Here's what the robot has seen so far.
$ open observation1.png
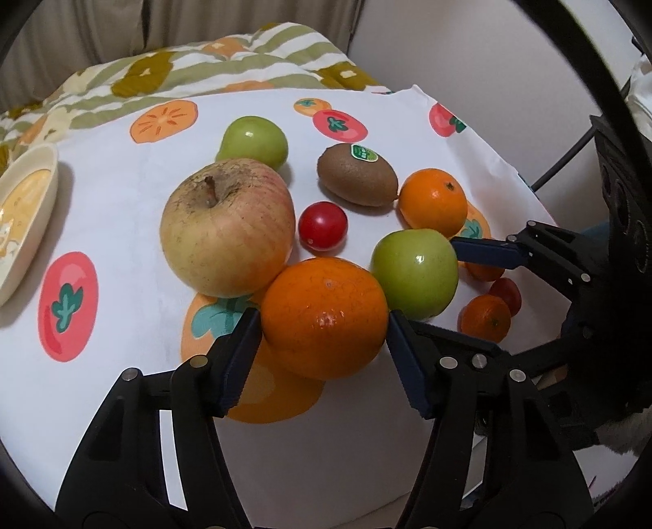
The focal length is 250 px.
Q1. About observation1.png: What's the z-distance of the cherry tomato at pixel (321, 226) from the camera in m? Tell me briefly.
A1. It's about 0.149 m away.

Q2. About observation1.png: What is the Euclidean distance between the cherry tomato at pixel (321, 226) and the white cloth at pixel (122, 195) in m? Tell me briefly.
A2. ~0.164 m

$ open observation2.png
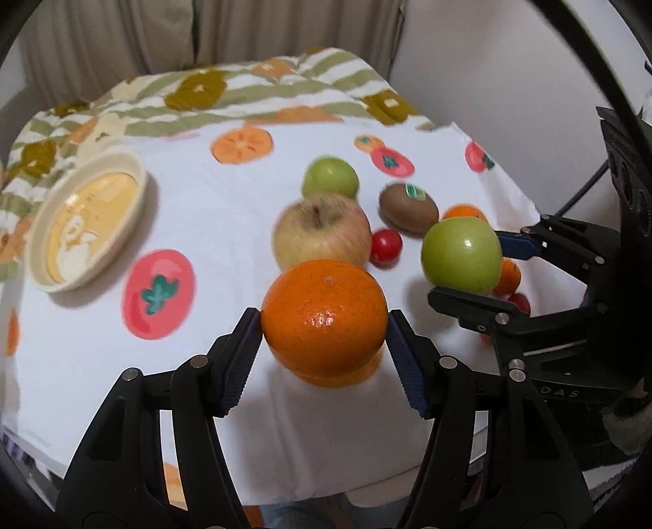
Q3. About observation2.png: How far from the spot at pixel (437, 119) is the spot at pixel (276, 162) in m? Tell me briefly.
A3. ~0.960 m

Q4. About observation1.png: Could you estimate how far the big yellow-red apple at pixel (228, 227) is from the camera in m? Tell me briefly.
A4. Close to 0.095 m.

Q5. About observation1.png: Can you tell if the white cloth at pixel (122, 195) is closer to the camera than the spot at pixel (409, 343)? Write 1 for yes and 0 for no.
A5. 0

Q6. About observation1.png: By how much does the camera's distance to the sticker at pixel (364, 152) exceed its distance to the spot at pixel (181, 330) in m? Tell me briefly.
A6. The sticker at pixel (364, 152) is 0.047 m farther back.

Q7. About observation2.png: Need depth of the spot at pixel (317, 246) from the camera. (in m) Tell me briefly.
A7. Looks like 0.153 m.

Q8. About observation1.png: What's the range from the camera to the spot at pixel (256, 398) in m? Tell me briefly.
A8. Close to 0.113 m.

